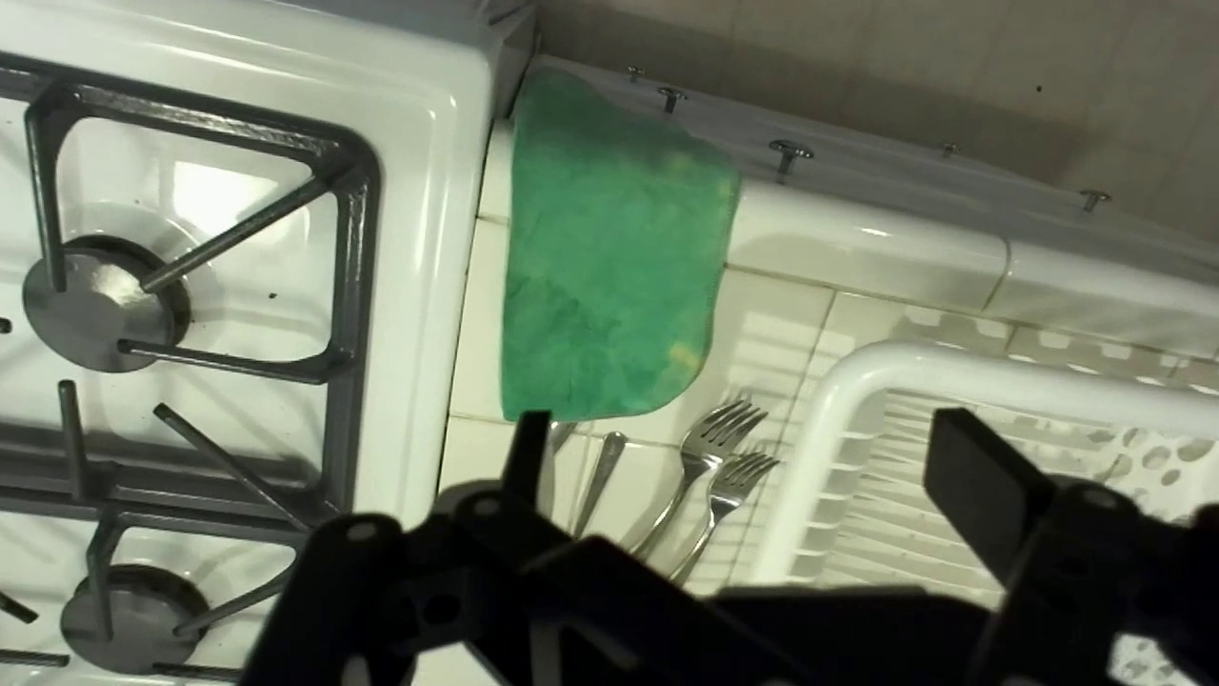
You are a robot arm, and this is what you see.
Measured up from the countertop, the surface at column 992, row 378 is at 0.110 m.
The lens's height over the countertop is 0.340 m.
